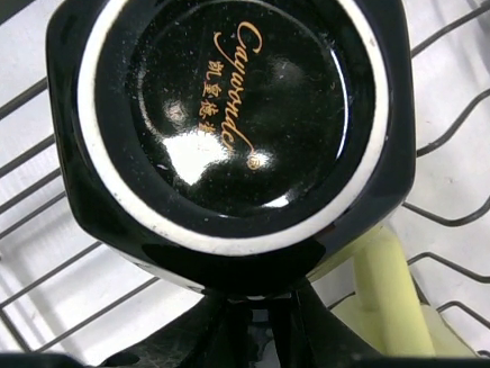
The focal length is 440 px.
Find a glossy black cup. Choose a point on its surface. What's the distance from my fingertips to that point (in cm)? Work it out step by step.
Where the fingertips would meet: pixel (266, 279), depth ≈ 14.9 cm
Glossy black cup: pixel (230, 91), depth ≈ 7.3 cm
Ahead = object depth − fingertip depth = 7.3 − 14.9 = -7.6 cm
Right of the fingertips ≈ -0.3 cm
Down from the fingertips ≈ -4.0 cm
Straight-line distance = √(ahead² + right² + down²) = √((-7.6)² + (-0.3)² + (-4.0)²) = 8.6 cm
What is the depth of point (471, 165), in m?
0.240
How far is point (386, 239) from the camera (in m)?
0.173
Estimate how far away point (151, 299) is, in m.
0.246
